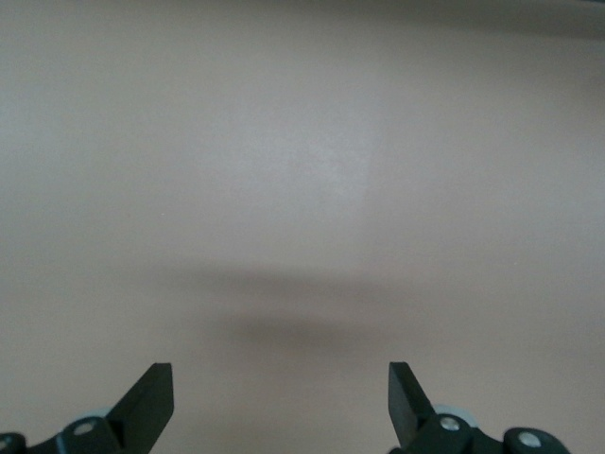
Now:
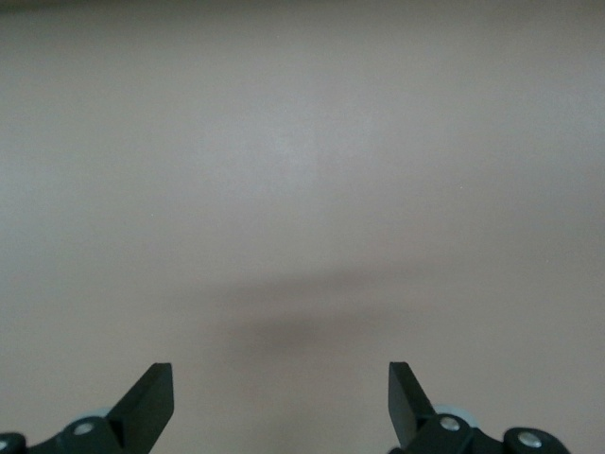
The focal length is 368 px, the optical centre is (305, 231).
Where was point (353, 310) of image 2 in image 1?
[374, 374]
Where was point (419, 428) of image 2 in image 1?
on the gripper
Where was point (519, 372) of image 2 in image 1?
out of view
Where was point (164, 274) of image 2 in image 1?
[168, 287]
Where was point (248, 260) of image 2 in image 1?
[268, 292]
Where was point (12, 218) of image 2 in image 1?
[3, 182]
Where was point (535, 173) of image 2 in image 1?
out of view
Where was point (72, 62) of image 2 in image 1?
[117, 20]
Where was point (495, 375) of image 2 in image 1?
out of view
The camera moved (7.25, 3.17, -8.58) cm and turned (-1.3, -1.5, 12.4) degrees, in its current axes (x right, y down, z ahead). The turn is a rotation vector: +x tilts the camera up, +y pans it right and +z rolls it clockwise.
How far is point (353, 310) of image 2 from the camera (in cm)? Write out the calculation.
In image 1: (374, 374)
Lens distortion: small
Corrected for the turn = (374, 374) rotated by (1.3, 1.5, -12.4) degrees = (412, 346)
Shift in x = 412 - 353 = 59 px
Pixels from centre = 412 - 305 = 107 px
Depth = (focal length * move right - pixels from centre * move ahead) / shift = (368 * 7.25 - 107 * (-8.58)) / 59 = (2668 - (-918.06)) / 59 = 3586.06 / 59 = 60.8 cm
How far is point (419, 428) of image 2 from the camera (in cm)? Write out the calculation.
In image 1: it moves with the camera, so can't triangulate
Estimated depth ~ 11.3 cm
